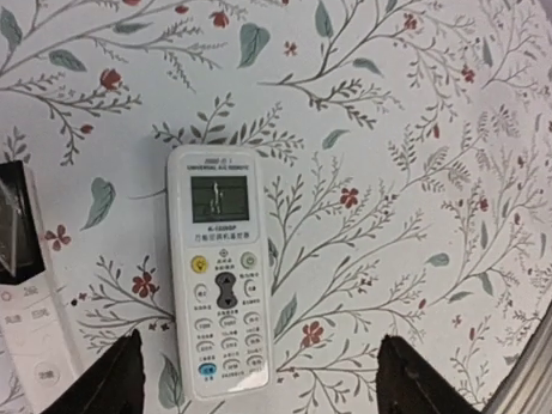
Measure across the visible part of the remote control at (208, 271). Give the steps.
Physical size ≈ 4.7 cm
Edge pixels: (172, 274), (267, 267)
Apparent size = √((267 − 172)² + (274 − 267)²) = 95 px
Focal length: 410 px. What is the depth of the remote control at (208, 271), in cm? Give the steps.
Depth = focal length × physical size / apparent size = 410 × 4.7 / 95 = 20.3 cm
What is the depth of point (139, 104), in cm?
21.3
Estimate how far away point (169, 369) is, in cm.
19.1
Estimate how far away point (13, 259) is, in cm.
15.2
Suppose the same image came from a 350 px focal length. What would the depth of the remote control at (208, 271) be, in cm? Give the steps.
Depth = focal length × physical size / apparent size = 350 × 4.7 / 95 = 17.3 cm
